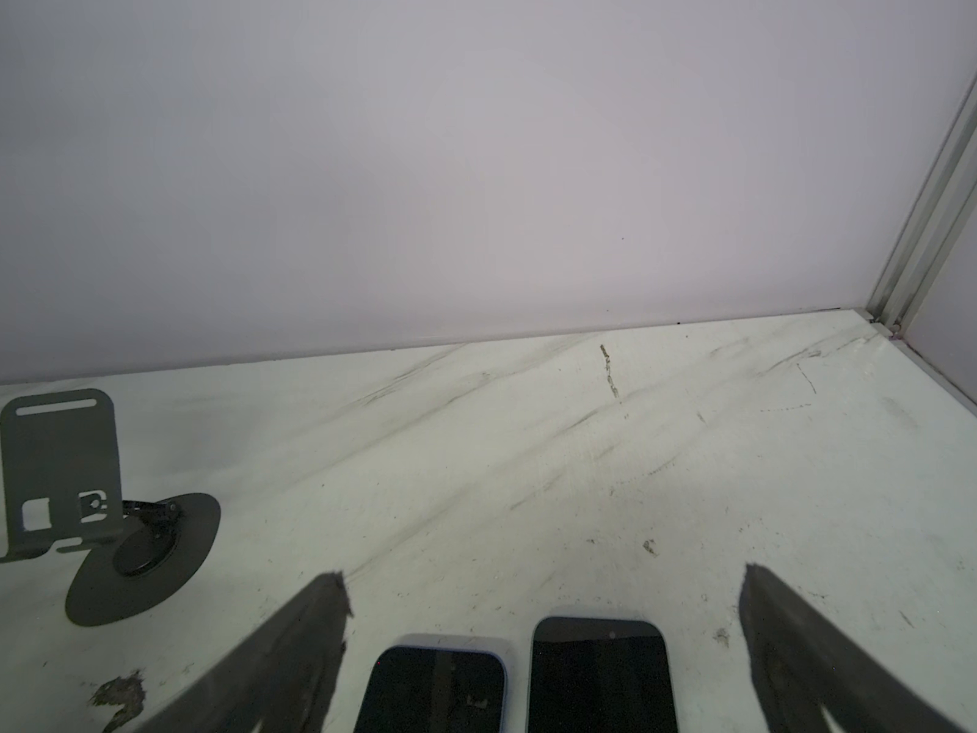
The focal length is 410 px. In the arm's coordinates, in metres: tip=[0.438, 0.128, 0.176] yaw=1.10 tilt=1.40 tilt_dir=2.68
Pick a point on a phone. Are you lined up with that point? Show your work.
Phone: at (602, 688)
Where the gripper would land if lowered straight down: below the image
Error right in the image ≈ 0.022 m
Error up in the image ≈ 0.025 m
Image right, in the arm's axes = (cos(yaw), sin(yaw)) = (cos(1.10), sin(1.10)) = (0.454, 0.891)
Image up, in the arm's axes = (-sin(yaw), cos(yaw)) = (-0.891, 0.454)
Move = error right * image right + error up * image up = 0.022 * (0.454, 0.891) + 0.025 * (-0.891, 0.454) = (-0.012, 0.031) m
New position = tip + move = (0.438, 0.128) + (-0.012, 0.031) = (0.426, 0.159) m
Distance to move = sqrt((-0.012)^2 + 0.031^2) = 0.033 m
Lined up (within 0.02 m)? 0.033 >= 0.02, so no
